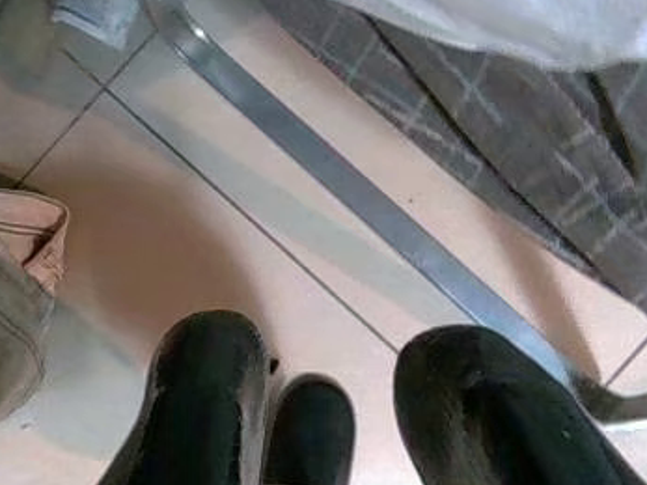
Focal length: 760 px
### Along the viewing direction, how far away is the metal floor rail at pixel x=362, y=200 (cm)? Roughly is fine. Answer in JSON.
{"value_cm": 66}

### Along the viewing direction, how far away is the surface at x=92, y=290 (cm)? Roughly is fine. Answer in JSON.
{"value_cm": 65}

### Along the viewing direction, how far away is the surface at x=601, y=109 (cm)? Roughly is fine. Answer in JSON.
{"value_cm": 23}

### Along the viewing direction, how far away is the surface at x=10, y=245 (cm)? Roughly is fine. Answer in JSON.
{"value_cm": 62}

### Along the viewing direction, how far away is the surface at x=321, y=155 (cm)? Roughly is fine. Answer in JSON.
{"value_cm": 66}

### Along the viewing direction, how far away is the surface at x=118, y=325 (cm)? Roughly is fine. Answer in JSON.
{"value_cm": 65}

